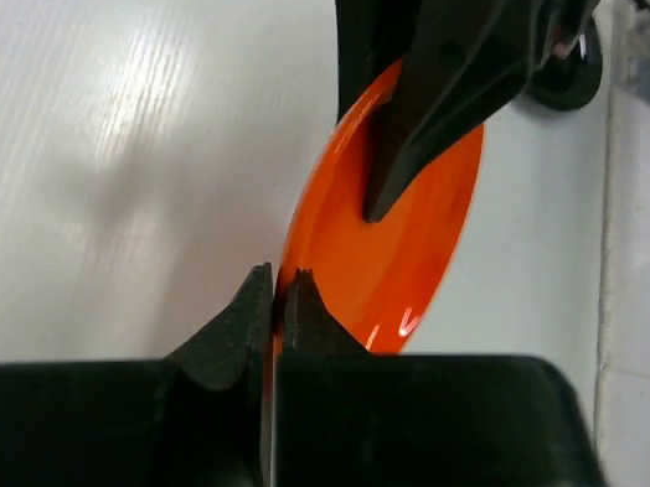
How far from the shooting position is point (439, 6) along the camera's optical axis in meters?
0.123

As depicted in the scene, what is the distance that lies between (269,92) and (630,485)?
452mm

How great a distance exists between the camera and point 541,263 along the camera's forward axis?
1.401 ft

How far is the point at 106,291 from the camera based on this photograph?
258 millimetres

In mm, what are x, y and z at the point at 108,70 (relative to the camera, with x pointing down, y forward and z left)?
(-100, 270, 124)

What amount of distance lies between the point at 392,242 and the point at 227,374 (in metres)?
0.156

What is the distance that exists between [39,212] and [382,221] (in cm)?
17.8

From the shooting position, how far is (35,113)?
0.249 meters

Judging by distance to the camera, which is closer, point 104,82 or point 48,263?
point 48,263

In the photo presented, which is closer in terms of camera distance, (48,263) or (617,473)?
(48,263)

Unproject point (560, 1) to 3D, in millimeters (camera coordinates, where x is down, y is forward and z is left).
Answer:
(-74, 146, -72)

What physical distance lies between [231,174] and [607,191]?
1.259 ft

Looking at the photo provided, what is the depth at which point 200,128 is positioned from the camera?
0.961 feet

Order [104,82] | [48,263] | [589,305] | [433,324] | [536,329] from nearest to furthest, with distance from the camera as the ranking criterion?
[48,263] < [104,82] < [433,324] < [536,329] < [589,305]

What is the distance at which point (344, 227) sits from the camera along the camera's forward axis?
0.184 m

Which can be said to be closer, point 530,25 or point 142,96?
point 530,25

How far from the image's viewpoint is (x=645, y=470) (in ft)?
1.484

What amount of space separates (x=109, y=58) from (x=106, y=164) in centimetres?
6.3

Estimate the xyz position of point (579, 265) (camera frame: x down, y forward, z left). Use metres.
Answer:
(0.020, 0.451, -0.232)

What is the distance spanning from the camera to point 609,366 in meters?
0.447

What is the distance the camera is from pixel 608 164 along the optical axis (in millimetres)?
491

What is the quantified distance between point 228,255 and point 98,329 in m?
0.082

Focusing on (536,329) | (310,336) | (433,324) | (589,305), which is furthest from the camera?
(589,305)
